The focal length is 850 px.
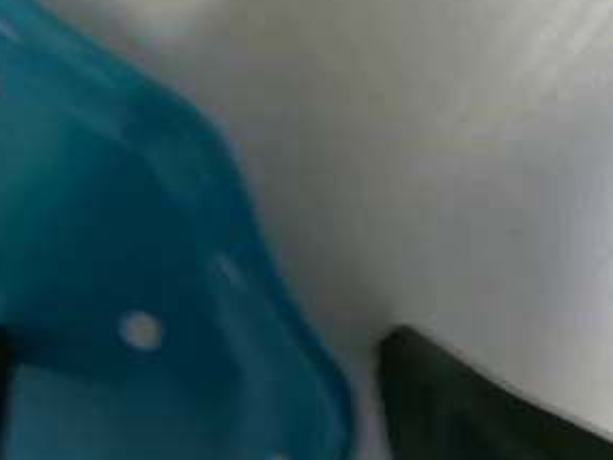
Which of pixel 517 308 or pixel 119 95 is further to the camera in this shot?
pixel 517 308

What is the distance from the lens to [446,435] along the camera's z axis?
0.362 ft

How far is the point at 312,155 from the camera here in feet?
0.476

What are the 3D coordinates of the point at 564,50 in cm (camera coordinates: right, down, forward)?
(4.1, -2.9, 13.9)

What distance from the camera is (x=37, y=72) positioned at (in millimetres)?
134

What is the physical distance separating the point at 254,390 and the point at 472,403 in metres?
0.052

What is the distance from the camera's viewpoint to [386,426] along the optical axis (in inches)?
5.79

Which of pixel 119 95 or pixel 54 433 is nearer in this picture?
pixel 119 95

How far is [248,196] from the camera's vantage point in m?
0.142

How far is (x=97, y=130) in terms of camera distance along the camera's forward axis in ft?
0.449

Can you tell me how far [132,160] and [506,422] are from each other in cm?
7.2

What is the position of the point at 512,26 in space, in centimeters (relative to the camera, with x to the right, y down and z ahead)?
(3.2, -3.2, 13.8)

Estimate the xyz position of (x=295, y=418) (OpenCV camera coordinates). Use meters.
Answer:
(-0.002, 0.033, 0.148)

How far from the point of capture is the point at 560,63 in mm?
140

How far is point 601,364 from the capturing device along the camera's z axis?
0.507ft

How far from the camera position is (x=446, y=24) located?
0.139 meters

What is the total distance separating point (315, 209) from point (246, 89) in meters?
0.024

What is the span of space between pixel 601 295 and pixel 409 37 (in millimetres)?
55

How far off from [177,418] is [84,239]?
0.121 ft

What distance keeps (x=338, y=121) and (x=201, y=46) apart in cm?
2.6
